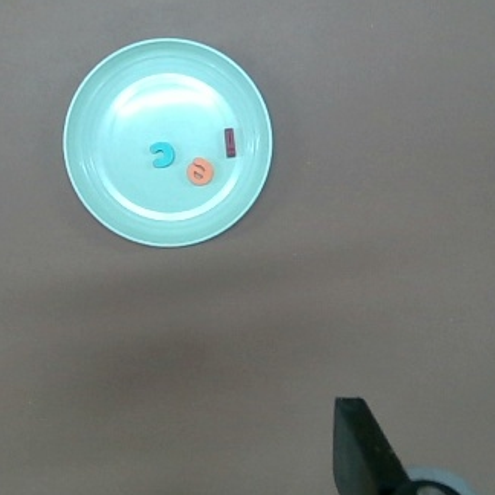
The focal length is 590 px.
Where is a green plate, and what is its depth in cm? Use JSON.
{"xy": [148, 89], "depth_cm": 57.2}
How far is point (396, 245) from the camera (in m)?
0.60
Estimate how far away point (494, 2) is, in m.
0.58
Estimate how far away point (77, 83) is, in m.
0.58
